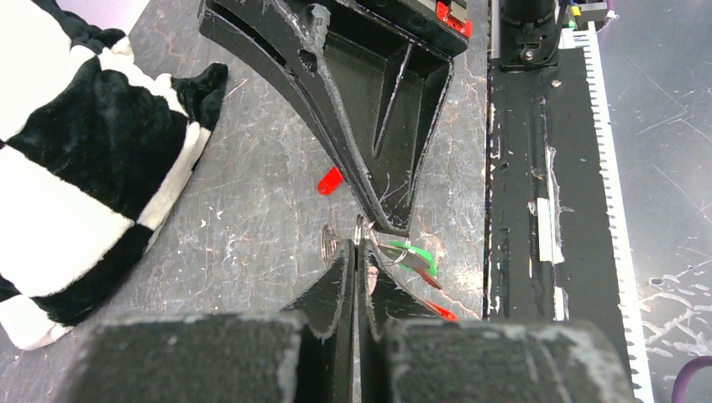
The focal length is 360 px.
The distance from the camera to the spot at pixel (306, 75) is 14.0 cm.
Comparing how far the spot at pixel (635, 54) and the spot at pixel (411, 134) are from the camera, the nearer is the spot at pixel (411, 134).
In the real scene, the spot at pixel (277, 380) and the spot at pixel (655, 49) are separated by 57.5 cm, point to point.
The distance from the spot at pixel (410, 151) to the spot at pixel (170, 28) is 75.5 cm.
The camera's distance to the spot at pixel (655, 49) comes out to 43.2 cm.
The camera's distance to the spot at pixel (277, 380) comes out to 3.0 cm.
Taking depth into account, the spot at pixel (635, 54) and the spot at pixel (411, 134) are 43.9 cm apart.
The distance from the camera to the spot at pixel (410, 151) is 16.2 cm.
